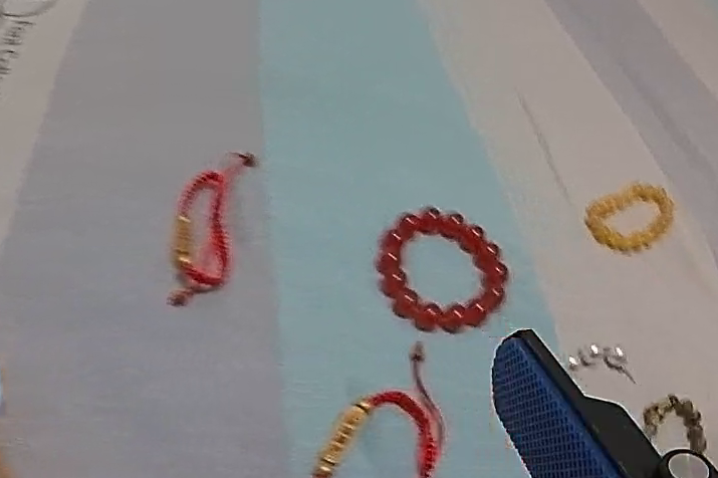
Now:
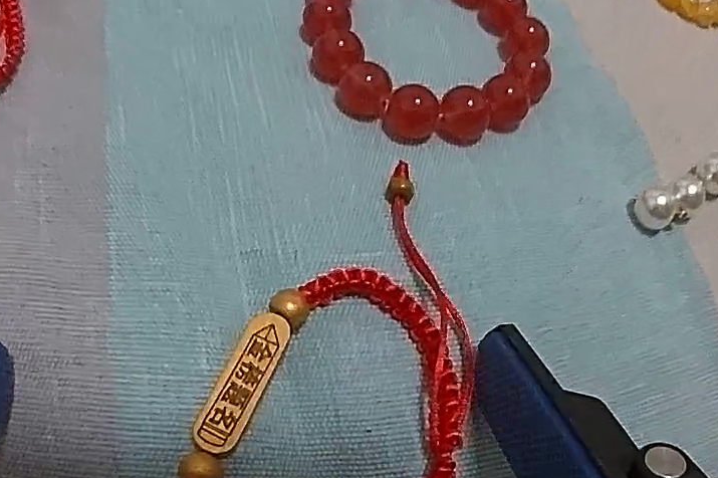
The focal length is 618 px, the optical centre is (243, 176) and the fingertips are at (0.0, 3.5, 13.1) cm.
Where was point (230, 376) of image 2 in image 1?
[338, 431]
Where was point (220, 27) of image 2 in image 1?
[333, 258]
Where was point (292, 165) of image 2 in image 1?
[367, 336]
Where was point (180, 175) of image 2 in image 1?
[315, 339]
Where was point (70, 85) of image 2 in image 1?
[256, 285]
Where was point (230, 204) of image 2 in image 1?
[337, 354]
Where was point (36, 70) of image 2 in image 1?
[237, 276]
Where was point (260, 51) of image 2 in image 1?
[354, 275]
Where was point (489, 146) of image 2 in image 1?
[466, 334]
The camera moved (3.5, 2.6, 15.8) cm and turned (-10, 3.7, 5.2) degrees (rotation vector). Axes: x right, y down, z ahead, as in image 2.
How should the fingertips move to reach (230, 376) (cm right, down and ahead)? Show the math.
In image 1: (338, 431)
Lens distortion: too large to triangulate
Depth by eye ≈ 10.9 cm
Right of the camera ≈ -0.2 cm
Down from the camera ≈ 3.7 cm
Offset = (right, down, depth) - fingertips = (-0.2, 3.7, 10.9) - (0.0, 3.5, 13.1) = (-0.2, 0.2, -2.2) cm
Between the fingers? yes
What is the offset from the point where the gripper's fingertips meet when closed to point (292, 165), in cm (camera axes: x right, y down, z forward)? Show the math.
In image 1: (367, 336)
Lens distortion: too large to triangulate
Depth by eye ≈ 14.4 cm
Right of the camera = (x - centre x) * depth / focal length = (292 - 243) * 14.4 / 618 = 1.1 cm
Down from the camera = (y - centre y) * depth / focal length = (165 - 176) * 14.4 / 618 = -0.3 cm
Offset = (right, down, depth) - fingertips = (1.1, -0.3, 14.4) - (0.0, 3.5, 13.1) = (1.1, -3.8, 1.3) cm
Between the fingers? no
